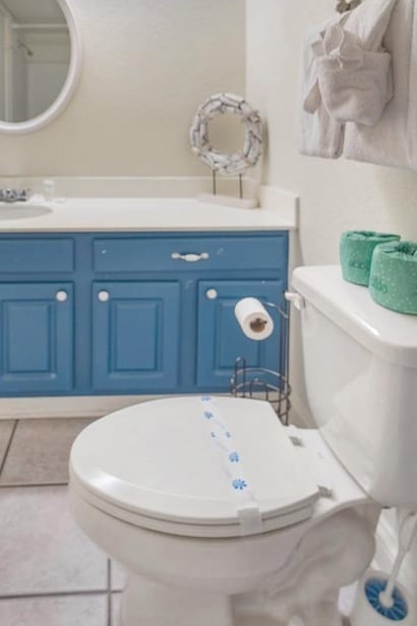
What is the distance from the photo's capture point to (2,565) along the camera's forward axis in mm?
1600

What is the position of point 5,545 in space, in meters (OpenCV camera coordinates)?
(-0.51, 0.59, 1.68)

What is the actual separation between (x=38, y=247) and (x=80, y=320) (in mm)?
294

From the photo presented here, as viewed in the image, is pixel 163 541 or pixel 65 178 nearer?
pixel 163 541

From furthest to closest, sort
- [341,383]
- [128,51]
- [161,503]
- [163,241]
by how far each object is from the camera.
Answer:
[128,51] > [163,241] > [341,383] > [161,503]

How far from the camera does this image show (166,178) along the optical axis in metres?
2.93

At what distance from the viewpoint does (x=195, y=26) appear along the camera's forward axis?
2851mm

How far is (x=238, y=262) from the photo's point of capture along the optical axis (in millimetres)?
2364

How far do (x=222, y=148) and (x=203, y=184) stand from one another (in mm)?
179

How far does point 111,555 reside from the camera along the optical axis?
1.16 metres

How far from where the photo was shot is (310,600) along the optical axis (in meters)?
1.36

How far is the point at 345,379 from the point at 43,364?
1.37 m

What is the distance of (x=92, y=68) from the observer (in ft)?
9.27

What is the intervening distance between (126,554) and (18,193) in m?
1.92

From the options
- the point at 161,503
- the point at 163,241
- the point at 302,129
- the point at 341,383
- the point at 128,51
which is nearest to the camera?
the point at 161,503

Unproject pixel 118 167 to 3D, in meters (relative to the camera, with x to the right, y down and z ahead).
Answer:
(-0.40, -0.64, 2.91)

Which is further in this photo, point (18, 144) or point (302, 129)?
point (18, 144)

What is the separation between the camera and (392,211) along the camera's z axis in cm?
150

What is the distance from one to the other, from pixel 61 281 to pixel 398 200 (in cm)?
126

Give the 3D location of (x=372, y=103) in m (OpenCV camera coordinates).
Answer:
(0.29, -0.37, 1.17)

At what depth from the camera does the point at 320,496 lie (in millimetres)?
1239

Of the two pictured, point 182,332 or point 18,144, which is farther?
point 18,144

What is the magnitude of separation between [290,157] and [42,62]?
1.20 metres
